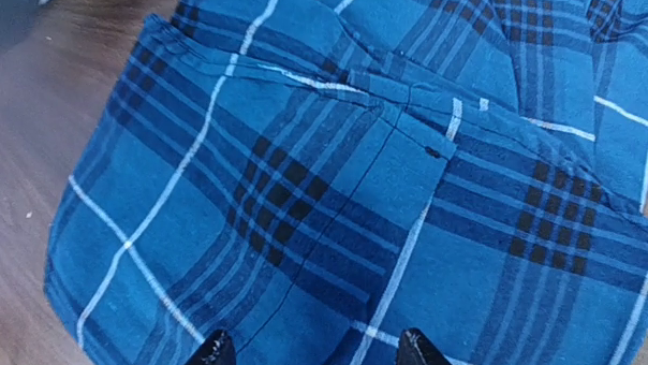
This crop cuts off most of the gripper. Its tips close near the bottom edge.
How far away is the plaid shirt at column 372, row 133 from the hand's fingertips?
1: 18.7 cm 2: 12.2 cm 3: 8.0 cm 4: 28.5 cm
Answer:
3
